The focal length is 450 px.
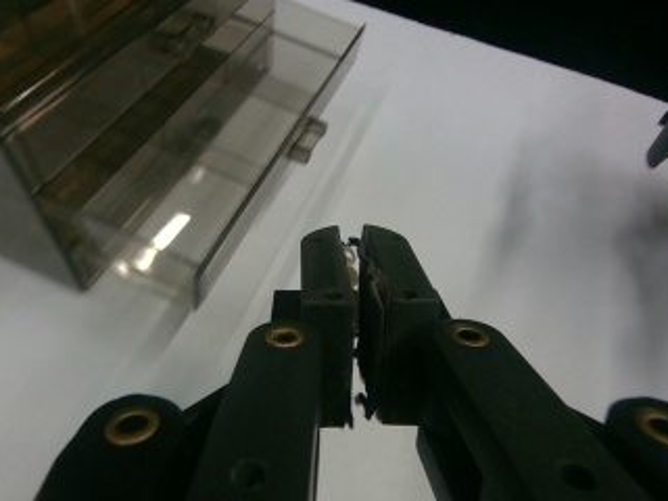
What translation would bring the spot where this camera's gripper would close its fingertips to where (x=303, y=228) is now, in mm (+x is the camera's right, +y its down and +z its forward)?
(-22, -20, 167)

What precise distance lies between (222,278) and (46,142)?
0.111 meters

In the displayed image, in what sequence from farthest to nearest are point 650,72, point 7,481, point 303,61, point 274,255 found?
point 650,72 > point 303,61 > point 274,255 > point 7,481

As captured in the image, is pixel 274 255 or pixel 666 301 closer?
pixel 274 255

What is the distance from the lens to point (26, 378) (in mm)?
200

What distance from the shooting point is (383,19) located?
0.444 m

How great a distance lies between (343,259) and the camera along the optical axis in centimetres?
9.6

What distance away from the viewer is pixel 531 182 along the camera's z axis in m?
0.339

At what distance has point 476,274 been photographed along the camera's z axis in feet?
0.922

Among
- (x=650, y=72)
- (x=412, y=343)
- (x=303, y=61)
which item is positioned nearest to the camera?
(x=412, y=343)

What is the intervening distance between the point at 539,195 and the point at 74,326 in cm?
31.0

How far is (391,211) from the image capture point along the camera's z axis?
0.982 ft

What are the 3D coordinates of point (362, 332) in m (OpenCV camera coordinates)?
(0.006, 0.017, 0.092)

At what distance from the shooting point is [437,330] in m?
0.077

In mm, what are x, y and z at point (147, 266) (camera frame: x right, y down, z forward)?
(-81, 7, 192)

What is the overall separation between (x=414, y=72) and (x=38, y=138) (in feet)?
1.046

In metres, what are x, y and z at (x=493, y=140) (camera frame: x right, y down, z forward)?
(0.124, -0.086, 0.361)

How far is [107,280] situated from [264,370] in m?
0.204

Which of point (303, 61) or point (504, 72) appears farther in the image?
point (504, 72)

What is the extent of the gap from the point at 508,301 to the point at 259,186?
0.533ft

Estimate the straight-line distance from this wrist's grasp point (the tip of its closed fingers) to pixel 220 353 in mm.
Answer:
134

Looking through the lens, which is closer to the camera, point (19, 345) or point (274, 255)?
point (19, 345)

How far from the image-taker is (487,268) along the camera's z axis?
11.24 inches

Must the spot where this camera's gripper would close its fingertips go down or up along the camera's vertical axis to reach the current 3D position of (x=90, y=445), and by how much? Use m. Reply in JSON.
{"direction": "down", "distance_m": 0.017}

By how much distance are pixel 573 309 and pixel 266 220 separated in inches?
7.55

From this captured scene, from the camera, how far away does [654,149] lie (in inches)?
8.76

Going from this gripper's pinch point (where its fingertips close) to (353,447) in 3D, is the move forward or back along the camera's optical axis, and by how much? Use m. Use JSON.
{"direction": "forward", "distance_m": 0.097}
